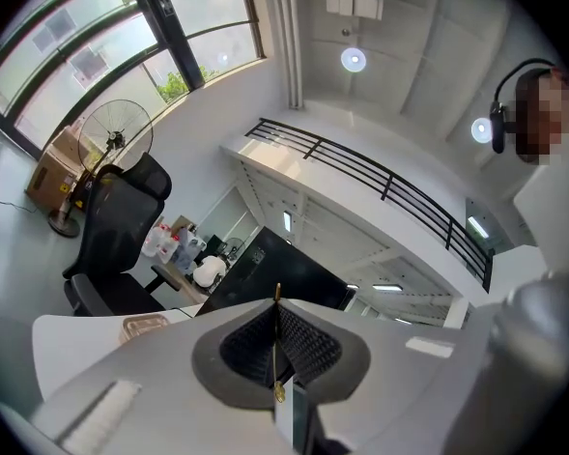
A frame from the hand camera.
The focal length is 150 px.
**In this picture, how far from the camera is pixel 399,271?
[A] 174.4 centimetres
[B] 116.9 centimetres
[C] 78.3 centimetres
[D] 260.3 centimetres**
D

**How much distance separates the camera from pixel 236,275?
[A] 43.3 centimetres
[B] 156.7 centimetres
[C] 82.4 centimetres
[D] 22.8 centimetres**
A

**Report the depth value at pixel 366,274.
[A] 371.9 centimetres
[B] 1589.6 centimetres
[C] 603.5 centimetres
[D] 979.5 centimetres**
A

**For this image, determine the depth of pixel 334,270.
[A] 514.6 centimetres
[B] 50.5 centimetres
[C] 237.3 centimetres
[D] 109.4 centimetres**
A

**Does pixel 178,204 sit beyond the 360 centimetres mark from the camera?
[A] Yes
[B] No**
B

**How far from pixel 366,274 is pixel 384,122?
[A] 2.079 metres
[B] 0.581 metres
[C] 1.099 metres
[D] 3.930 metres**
D

